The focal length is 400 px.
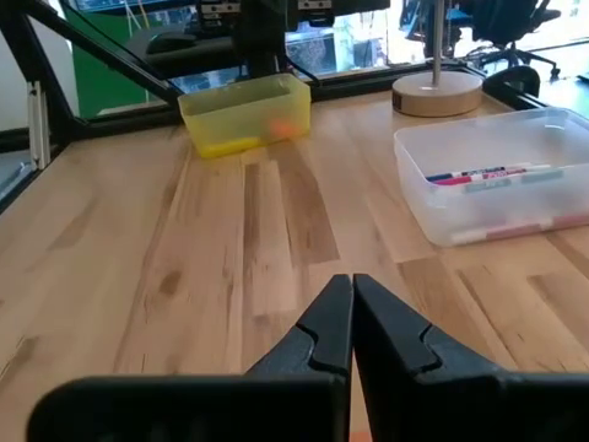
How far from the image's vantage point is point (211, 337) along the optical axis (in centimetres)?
30.1

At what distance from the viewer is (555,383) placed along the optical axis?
33 millimetres

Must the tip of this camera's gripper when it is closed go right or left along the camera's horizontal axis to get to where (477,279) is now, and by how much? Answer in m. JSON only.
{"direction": "right", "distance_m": 0.129}

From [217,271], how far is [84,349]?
118 mm

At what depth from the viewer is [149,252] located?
406 millimetres

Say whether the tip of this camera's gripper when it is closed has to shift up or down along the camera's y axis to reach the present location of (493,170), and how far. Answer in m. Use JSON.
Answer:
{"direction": "up", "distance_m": 0.074}

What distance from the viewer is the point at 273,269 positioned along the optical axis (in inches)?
13.97

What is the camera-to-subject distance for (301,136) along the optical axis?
60.1 cm

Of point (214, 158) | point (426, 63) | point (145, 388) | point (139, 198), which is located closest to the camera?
point (145, 388)

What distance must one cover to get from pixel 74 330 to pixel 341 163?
340 millimetres

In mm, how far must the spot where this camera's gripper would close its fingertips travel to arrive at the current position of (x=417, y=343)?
43

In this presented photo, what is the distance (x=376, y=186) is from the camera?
0.449 metres

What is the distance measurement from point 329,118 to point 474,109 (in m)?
0.226

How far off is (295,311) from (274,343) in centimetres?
3.2

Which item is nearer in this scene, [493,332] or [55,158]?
[493,332]

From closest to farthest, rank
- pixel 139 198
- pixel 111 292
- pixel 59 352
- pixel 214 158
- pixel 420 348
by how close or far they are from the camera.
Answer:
pixel 420 348
pixel 59 352
pixel 111 292
pixel 139 198
pixel 214 158

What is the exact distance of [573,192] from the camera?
1.015ft

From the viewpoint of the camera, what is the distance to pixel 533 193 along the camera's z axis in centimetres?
30.8

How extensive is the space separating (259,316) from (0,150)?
68.3cm

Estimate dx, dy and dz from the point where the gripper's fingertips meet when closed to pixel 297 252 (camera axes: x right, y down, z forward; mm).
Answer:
(-14, 11, 261)

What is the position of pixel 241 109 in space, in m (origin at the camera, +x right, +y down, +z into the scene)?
(-0.073, -0.153, 0.551)

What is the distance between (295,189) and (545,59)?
3.794 meters

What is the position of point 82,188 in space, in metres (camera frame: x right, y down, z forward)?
(-0.290, -0.045, 0.560)

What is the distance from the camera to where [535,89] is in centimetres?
61.2

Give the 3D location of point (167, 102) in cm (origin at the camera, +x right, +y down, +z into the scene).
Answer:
(-22.3, -20.9, 71.2)

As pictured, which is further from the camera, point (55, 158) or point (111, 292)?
point (55, 158)

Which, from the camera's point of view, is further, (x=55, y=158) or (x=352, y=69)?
(x=352, y=69)
